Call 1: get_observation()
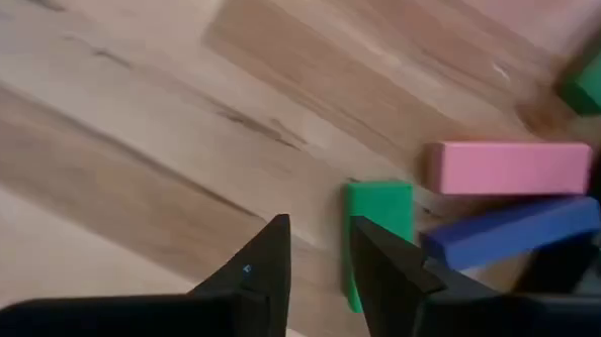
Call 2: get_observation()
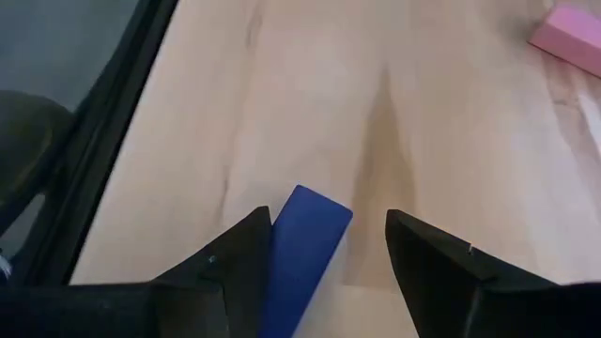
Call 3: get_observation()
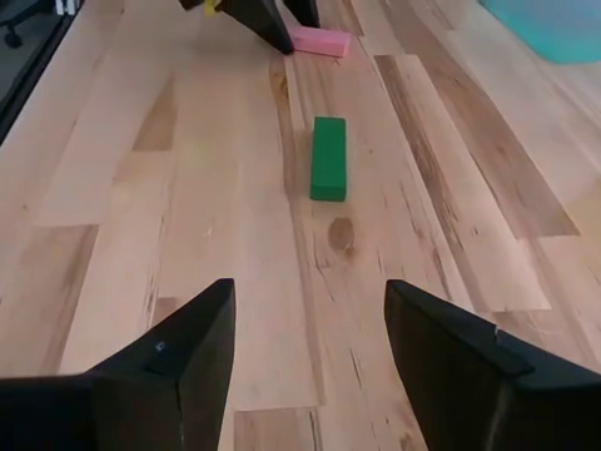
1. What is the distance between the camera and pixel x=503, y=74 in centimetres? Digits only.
38.7
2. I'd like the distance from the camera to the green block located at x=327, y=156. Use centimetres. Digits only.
28.5
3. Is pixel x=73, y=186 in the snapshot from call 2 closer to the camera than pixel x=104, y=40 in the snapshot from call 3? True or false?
True.
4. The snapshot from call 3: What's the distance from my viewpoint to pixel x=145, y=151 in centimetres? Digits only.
30.3
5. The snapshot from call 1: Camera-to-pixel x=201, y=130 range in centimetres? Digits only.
15.1
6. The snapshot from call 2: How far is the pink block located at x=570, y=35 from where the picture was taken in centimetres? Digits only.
16.3
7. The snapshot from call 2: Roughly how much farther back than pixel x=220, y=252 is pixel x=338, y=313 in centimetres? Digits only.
3.2
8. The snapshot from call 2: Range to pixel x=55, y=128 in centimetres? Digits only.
12.2
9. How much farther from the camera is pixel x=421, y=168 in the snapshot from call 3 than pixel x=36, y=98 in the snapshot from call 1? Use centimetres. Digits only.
16.0
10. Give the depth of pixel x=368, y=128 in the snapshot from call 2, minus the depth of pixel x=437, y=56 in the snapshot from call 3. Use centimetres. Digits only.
-27.2
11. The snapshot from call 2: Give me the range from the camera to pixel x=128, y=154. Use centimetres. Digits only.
12.2
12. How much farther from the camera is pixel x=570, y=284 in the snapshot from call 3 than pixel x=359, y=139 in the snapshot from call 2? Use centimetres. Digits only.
11.2
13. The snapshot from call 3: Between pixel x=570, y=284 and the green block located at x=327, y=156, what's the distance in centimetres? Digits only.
16.7
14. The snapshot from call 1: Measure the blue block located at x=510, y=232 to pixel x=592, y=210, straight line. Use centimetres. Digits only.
4.3
